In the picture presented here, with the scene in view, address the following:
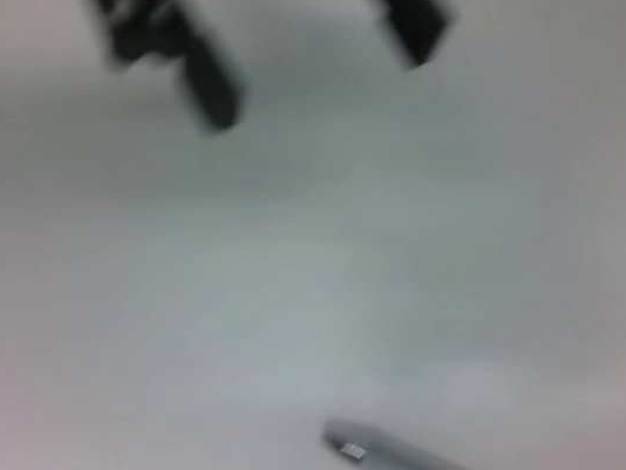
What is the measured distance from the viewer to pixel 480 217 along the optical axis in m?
0.283

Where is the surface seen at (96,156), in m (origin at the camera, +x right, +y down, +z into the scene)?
(-0.089, -0.032, 0.293)

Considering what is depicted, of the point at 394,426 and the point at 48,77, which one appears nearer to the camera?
the point at 394,426

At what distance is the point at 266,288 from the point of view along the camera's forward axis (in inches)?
10.90

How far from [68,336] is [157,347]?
3.4 centimetres

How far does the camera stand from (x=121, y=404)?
266mm

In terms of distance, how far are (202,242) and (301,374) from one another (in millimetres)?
65

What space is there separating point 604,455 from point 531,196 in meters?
0.100

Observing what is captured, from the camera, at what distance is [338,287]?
27.6cm

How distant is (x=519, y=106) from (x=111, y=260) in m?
0.178

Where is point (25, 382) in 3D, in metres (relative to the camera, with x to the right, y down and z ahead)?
(-0.107, 0.055, 0.269)

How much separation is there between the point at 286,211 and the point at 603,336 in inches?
5.13

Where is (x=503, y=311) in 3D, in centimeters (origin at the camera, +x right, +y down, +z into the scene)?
(7.3, 2.9, 27.3)

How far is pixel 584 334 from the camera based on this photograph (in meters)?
0.270

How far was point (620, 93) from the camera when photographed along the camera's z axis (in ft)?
0.974

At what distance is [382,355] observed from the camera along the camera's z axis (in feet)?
0.882

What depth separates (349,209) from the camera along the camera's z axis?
0.936 feet

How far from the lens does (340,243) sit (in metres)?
0.281

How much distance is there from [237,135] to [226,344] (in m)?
0.086
